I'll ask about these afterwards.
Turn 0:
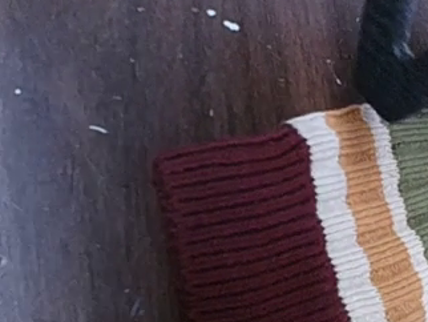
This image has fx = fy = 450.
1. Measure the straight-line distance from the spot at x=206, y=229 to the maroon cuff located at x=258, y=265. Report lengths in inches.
I get 0.6 in.
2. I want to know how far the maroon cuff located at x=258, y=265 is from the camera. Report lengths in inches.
I'd estimate 4.3 in.
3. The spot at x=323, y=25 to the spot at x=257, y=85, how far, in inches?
Around 1.5 in, point to point.
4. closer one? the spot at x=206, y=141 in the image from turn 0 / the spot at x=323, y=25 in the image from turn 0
The spot at x=206, y=141 in the image from turn 0 is nearer.
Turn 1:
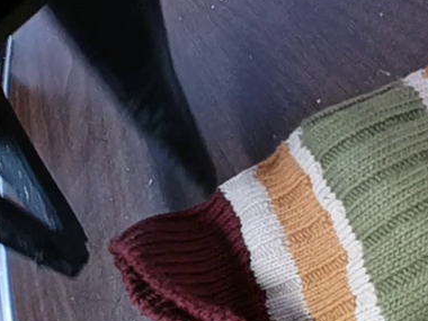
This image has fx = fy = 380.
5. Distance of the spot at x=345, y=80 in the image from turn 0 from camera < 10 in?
Yes.
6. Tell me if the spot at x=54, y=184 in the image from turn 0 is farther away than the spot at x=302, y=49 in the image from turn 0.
No.
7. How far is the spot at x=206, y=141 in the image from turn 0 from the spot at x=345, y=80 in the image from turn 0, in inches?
roughly 2.1 in
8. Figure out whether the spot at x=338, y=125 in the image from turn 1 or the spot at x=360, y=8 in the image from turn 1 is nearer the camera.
The spot at x=338, y=125 in the image from turn 1, it seems.
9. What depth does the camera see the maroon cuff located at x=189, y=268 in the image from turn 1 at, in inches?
Its depth is about 3.8 in.
